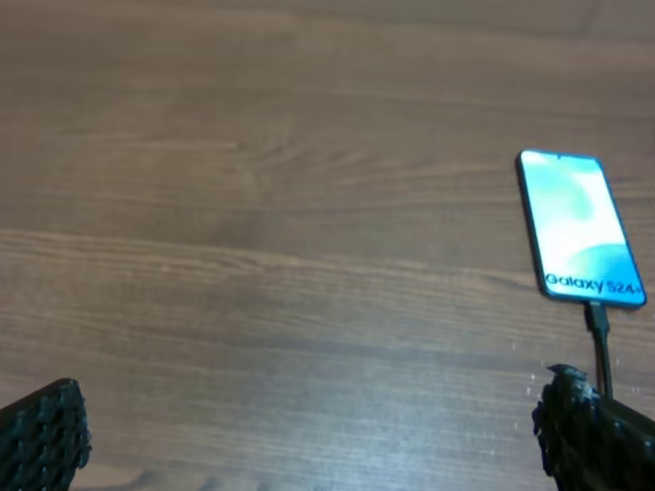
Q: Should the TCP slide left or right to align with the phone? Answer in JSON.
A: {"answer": "right"}
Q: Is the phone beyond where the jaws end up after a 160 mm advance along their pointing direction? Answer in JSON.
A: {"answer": true}
